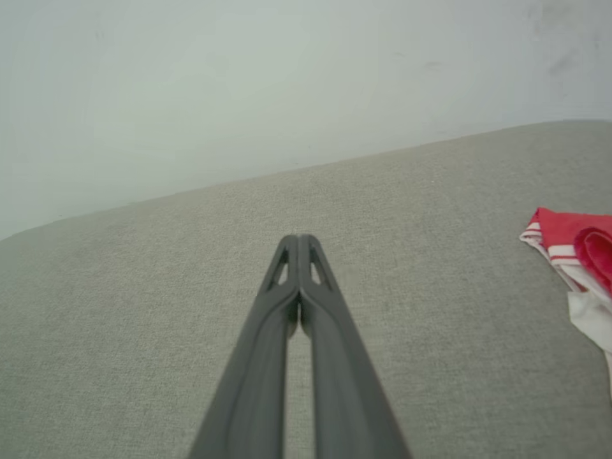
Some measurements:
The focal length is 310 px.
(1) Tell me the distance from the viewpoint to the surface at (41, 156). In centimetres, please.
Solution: 68.2 centimetres
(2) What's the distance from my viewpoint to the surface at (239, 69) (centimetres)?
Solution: 54.2 centimetres
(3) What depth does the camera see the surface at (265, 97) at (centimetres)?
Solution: 56.8 centimetres
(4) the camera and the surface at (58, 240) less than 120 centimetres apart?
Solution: Yes
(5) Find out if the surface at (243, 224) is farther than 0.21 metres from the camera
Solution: Yes
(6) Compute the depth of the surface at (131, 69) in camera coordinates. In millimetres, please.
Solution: 555 millimetres
